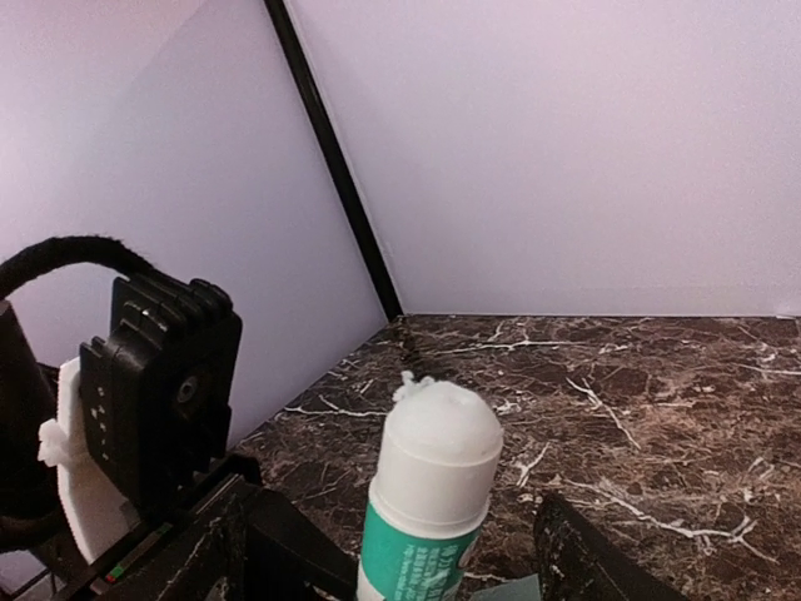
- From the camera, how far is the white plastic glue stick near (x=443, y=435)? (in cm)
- Depth: 7 cm.
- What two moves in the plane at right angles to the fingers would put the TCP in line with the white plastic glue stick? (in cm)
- About 1 cm to the right and 4 cm up.
